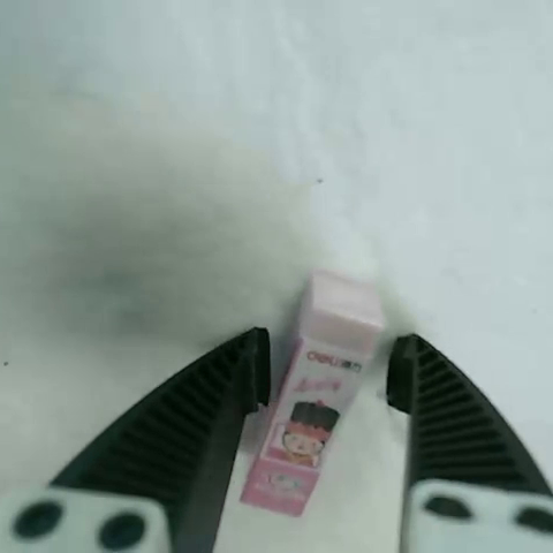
Need depth of the pink rectangular block from the camera.
(a) 6 centimeters
(b) 3 centimeters
(c) 12 centimeters
=> c
What is the maximum extent of the pink rectangular block?
(a) 7 centimeters
(b) 4 centimeters
(c) 2 centimeters
(d) 1 centimeter
=> a
